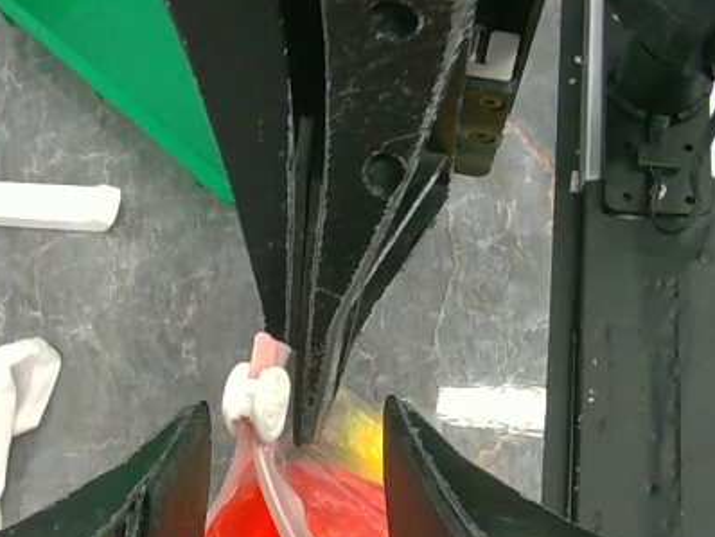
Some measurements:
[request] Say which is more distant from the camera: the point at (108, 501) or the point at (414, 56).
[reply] The point at (414, 56).
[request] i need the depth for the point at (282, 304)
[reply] Approximately 15.4 centimeters.
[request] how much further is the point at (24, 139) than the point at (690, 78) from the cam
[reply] Approximately 10.4 centimeters.
